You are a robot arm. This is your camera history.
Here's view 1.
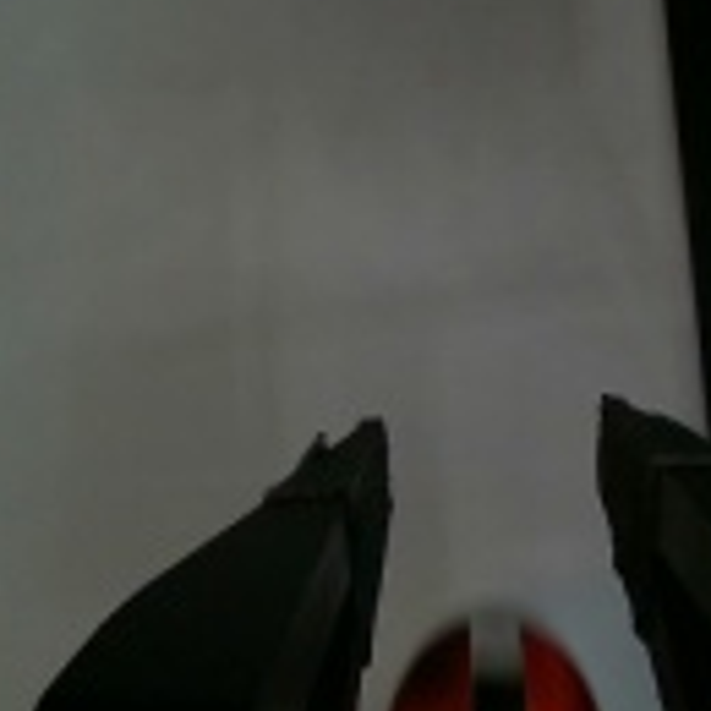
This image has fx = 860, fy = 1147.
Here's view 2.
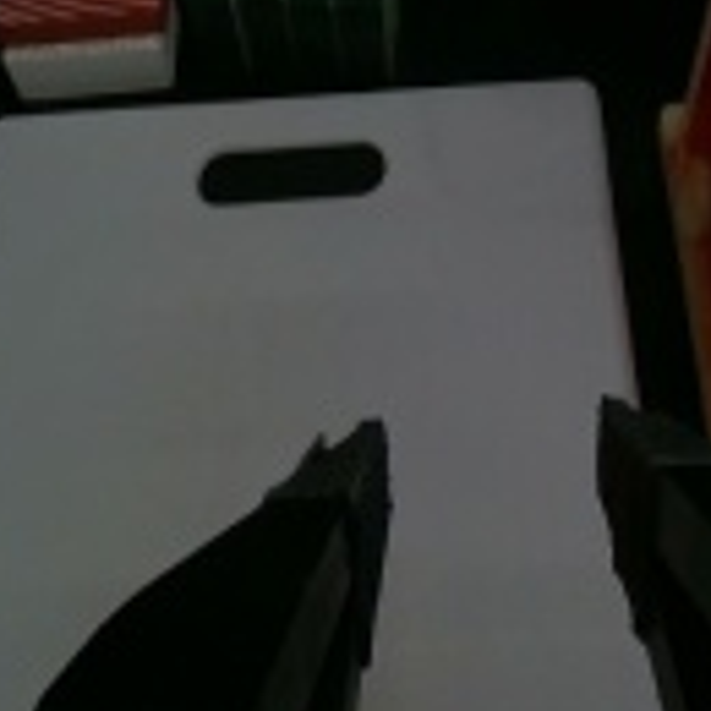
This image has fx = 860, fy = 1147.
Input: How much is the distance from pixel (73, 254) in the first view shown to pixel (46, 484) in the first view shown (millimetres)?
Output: 50
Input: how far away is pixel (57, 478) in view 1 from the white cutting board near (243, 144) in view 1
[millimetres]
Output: 87
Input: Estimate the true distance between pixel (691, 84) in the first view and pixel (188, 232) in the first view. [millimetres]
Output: 150
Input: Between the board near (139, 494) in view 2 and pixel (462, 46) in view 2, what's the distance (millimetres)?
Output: 184
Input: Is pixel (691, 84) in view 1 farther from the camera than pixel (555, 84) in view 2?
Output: nope
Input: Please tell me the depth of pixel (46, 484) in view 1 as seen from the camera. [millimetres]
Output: 247
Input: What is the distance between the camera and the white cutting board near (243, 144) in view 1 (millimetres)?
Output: 251
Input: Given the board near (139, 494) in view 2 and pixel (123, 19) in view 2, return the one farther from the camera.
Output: pixel (123, 19) in view 2
